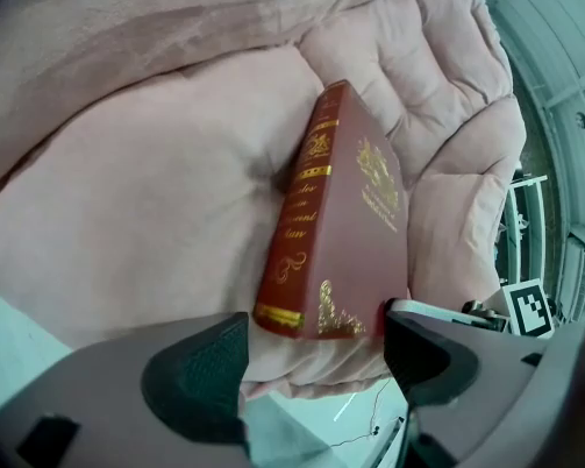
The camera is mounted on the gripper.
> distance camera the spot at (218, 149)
Somewhere near 9.4 centimetres.
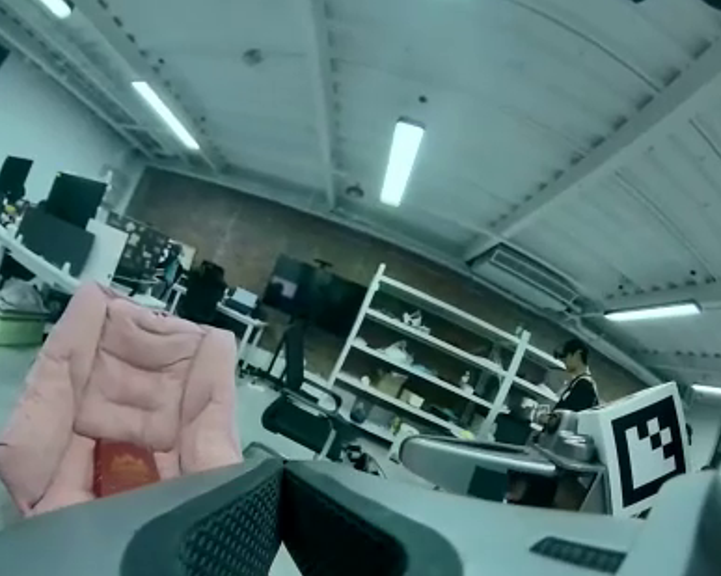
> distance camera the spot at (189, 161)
Somewhere near 396.5 centimetres.
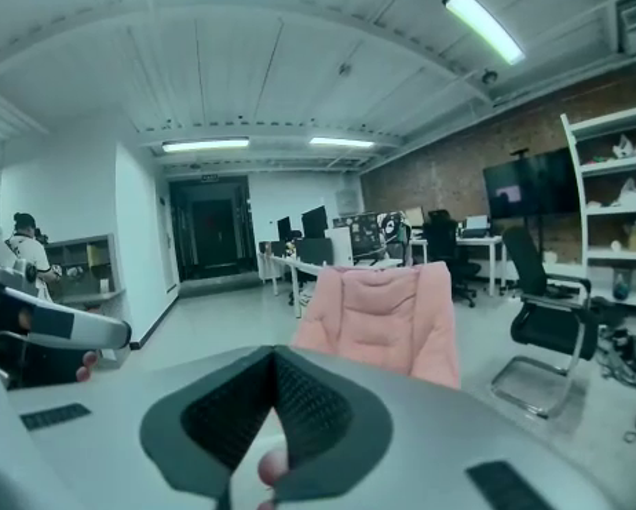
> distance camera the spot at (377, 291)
Somewhere near 98.9 centimetres.
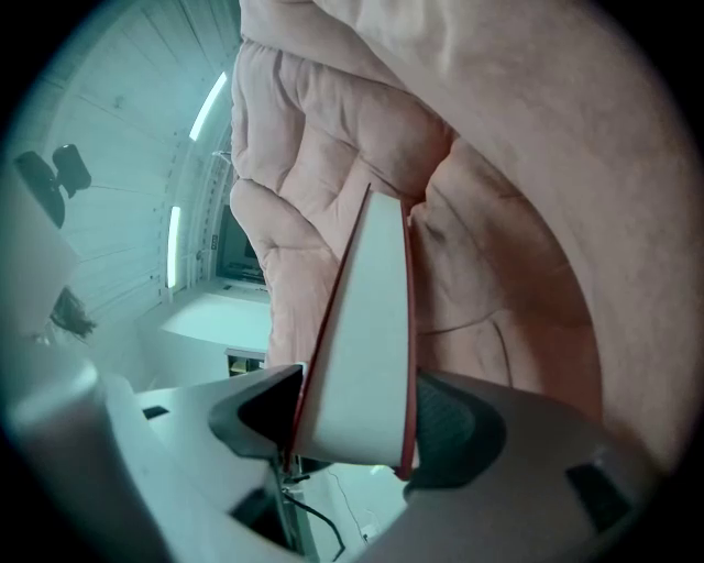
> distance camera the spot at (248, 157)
Somewhere near 31.8 centimetres.
